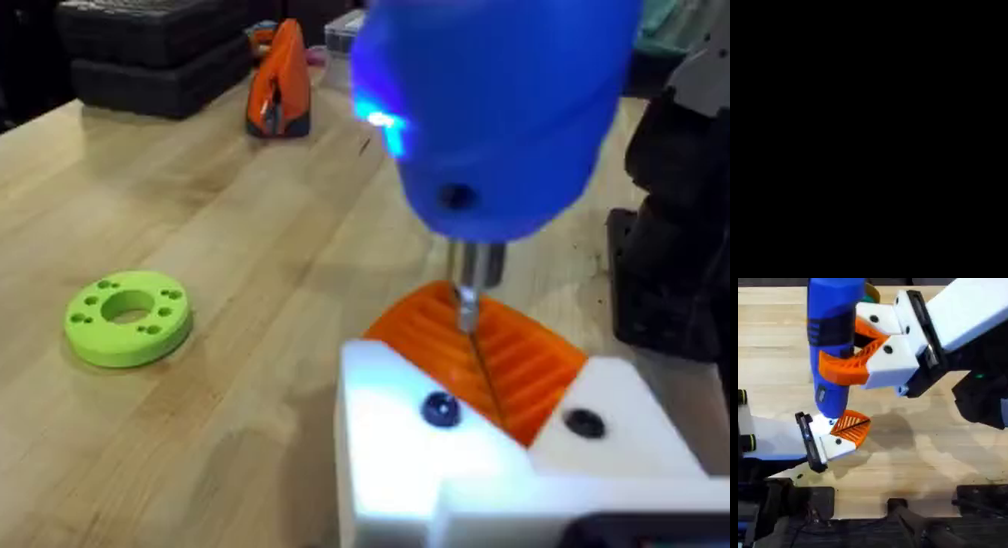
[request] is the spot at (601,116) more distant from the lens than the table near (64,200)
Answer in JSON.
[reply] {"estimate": false}
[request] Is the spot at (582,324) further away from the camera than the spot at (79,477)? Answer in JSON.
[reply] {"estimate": true}
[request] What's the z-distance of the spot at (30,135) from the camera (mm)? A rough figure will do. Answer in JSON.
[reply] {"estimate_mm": 650}
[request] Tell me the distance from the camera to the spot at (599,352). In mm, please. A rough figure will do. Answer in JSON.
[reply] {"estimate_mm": 423}
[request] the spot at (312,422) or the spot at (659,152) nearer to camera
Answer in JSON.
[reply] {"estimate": "spot at (312,422)"}
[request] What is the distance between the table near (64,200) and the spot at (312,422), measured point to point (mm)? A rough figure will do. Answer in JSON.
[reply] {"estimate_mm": 370}
